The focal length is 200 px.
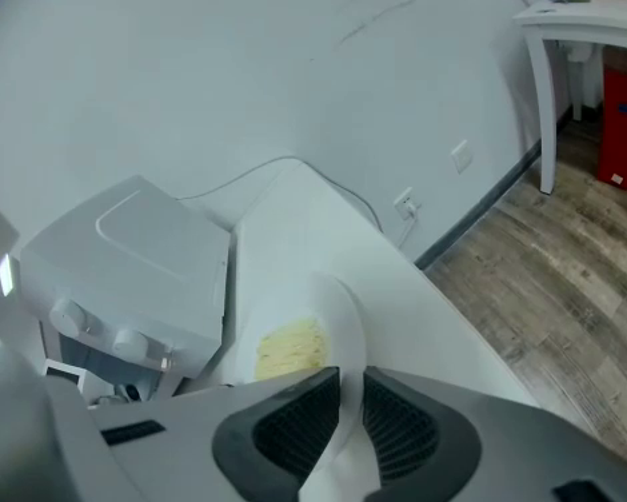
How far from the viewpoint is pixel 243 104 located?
42.6 cm

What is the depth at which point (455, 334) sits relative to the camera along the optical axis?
80 millimetres

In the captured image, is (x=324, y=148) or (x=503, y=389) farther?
(x=324, y=148)

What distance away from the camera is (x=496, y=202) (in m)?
0.760

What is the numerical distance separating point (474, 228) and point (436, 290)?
3.225 ft

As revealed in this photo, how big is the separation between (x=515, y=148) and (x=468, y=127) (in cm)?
39.3

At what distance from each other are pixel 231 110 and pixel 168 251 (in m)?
0.364

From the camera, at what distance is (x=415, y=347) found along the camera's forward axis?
0.091m

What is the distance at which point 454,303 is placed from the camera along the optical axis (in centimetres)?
69.2

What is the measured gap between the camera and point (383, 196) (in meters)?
0.628

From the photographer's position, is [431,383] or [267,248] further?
[267,248]

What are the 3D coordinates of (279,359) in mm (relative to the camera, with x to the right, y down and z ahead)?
(-29, 85, 149)

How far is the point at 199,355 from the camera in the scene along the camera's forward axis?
8.45 inches

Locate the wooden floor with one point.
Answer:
(591, 278)

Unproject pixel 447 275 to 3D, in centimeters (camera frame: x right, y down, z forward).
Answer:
(59.3, 10.2, 77.2)

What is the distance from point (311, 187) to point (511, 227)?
95.4 cm

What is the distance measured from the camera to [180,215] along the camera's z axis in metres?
0.359

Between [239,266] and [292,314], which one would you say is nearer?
[292,314]
